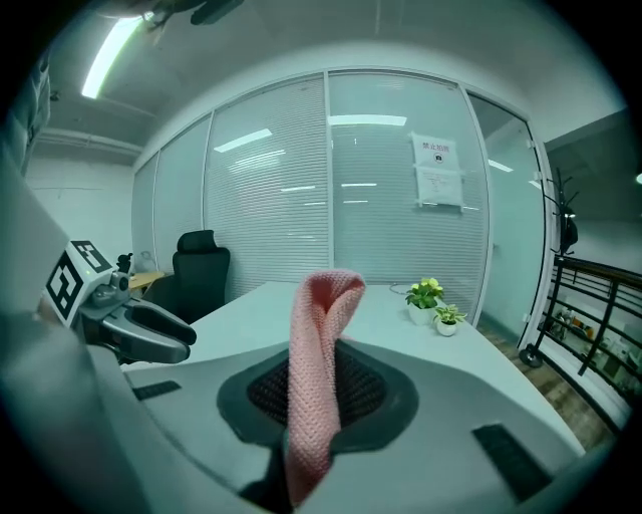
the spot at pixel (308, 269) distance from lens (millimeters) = 949
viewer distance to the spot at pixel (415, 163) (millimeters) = 713
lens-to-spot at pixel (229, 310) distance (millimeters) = 568
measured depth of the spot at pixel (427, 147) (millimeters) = 674
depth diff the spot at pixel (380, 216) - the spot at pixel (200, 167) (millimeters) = -147
